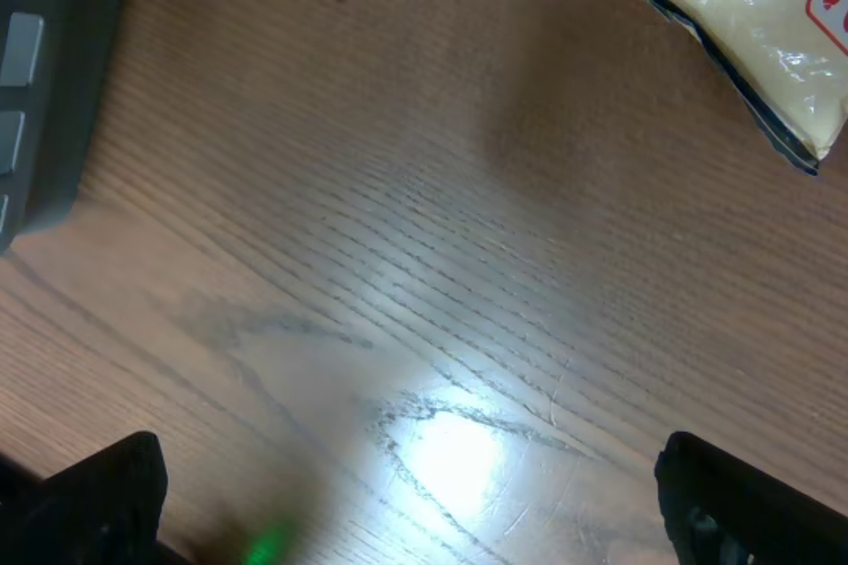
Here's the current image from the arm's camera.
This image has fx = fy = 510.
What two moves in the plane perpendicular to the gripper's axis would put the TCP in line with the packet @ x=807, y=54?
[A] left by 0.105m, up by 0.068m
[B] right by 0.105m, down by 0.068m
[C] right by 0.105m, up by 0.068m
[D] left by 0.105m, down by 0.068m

C

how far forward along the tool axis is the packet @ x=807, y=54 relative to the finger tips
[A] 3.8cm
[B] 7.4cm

B

